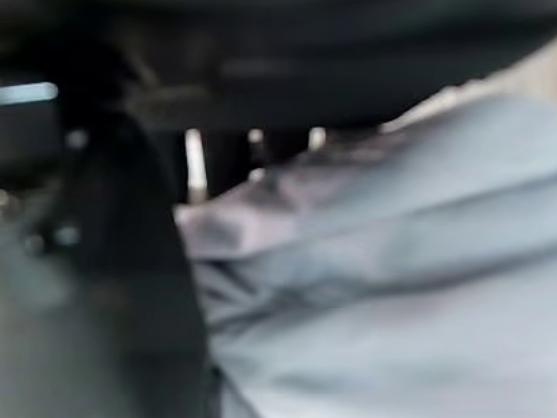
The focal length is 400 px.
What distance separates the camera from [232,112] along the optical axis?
3.31 inches

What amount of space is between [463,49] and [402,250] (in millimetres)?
69

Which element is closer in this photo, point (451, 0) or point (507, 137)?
point (451, 0)

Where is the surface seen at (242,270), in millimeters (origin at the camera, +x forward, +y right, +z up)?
(119, -11, -18)

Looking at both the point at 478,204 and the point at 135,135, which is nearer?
the point at 135,135

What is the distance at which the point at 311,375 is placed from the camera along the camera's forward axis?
0.391 ft

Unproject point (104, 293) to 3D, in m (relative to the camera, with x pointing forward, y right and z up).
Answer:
(0.075, -0.032, -0.016)

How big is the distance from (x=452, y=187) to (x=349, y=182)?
0.031 metres

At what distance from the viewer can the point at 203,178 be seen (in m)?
0.121

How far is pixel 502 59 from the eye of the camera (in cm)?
7.4

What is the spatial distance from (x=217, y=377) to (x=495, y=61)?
101 mm

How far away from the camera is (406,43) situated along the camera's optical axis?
68 millimetres

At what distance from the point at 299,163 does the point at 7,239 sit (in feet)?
0.253

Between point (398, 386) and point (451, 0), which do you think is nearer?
point (451, 0)

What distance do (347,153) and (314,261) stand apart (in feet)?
0.110

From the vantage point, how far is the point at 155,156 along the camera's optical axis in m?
0.072

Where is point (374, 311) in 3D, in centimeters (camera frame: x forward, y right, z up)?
(12.1, 2.9, -3.1)

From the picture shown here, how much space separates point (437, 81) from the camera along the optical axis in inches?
3.13

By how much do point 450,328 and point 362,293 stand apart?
0.028m

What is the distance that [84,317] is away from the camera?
2.97 inches

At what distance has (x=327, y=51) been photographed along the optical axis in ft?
0.230
